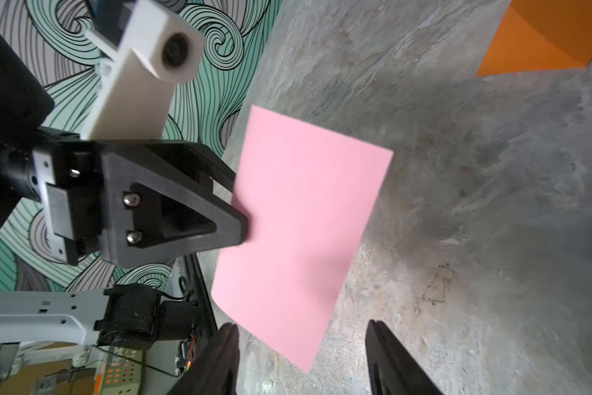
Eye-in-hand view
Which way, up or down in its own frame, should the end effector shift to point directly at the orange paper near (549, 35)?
up
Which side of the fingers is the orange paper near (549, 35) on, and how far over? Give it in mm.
158 mm to the right
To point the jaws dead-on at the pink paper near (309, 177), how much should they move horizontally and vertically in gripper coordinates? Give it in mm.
5 mm to the right; 47 mm up
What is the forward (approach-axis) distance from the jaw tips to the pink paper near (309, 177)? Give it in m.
0.051 m
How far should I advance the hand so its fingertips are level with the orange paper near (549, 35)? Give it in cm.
11.7 cm
